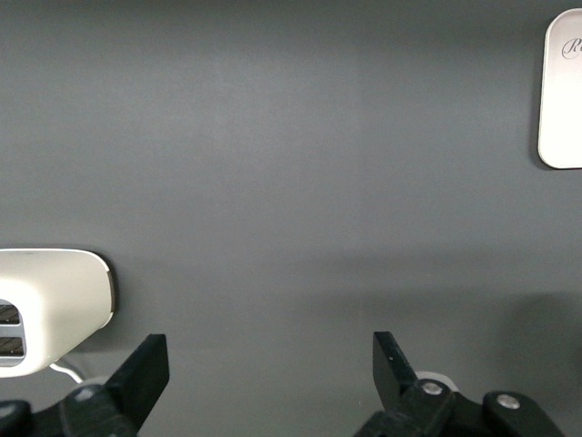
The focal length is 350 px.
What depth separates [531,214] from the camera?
543 mm

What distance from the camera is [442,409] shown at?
9.6 centimetres

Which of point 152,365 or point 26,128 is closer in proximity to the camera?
point 152,365

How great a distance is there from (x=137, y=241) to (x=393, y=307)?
427 mm

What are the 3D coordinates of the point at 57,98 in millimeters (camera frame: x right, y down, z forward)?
(-363, -190, 537)

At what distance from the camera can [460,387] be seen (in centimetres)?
58.8

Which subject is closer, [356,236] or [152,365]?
[152,365]

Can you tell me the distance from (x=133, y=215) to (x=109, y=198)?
0.045 m

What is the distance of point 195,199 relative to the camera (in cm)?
55.4

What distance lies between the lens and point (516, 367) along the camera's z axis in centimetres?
58.0

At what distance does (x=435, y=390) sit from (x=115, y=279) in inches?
22.94

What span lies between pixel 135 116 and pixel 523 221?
0.623m

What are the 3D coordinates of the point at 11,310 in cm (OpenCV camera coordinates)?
(-36.3, 11.3, 44.8)

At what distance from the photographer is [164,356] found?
14.7cm

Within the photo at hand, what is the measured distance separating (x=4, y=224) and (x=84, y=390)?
2.029ft

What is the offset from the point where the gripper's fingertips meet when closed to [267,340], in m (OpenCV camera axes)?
(-0.033, 0.133, 0.422)

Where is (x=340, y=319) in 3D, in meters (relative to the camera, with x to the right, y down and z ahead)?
(0.076, 0.158, 0.577)

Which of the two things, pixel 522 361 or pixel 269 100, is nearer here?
pixel 269 100

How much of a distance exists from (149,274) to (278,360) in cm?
25.8

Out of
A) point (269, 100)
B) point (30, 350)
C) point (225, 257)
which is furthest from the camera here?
point (225, 257)

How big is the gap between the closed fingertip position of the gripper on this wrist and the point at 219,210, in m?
0.414

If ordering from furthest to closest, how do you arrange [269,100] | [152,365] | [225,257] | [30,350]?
[225,257], [269,100], [30,350], [152,365]

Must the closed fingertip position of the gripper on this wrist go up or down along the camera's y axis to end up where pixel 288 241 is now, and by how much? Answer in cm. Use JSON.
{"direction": "up", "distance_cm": 3.2}

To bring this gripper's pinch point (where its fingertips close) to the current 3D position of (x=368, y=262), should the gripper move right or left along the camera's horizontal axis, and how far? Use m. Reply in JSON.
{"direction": "right", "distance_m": 0.130}

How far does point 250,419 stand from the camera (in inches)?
23.94

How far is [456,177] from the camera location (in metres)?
0.538

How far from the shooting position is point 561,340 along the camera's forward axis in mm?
571
